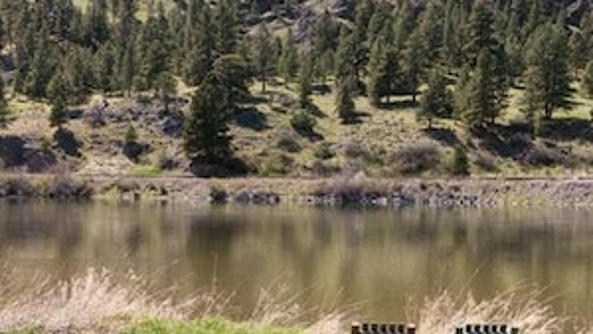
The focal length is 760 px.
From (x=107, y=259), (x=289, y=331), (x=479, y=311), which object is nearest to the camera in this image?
(x=289, y=331)

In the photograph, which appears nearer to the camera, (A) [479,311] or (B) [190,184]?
(A) [479,311]

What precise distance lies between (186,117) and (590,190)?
119 ft

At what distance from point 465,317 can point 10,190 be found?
5562 cm

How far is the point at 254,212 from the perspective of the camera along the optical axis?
51.9m

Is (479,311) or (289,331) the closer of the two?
(289,331)

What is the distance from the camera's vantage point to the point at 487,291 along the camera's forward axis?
2400 cm

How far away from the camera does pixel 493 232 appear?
40.9 meters

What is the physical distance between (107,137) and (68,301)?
64074mm

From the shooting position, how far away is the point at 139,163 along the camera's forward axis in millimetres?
71857

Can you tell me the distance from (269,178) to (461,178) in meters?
16.6

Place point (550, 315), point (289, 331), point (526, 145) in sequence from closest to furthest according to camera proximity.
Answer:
point (289, 331), point (550, 315), point (526, 145)

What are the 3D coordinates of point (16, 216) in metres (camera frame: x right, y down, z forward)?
(-16.43, 3.00, 46.36)

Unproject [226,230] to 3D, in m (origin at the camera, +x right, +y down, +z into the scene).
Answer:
(-3.67, 3.37, 40.52)

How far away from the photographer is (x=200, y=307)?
20.2m

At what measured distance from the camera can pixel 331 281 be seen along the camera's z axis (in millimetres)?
24809

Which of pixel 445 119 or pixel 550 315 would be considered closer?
pixel 550 315

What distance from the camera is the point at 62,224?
4213 centimetres

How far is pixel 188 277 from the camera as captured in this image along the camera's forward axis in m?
25.1

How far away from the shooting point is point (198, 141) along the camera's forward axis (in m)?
68.9

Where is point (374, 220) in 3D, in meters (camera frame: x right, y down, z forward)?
(4.92, 3.37, 47.72)

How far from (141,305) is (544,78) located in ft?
229

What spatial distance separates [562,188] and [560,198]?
1.45 m
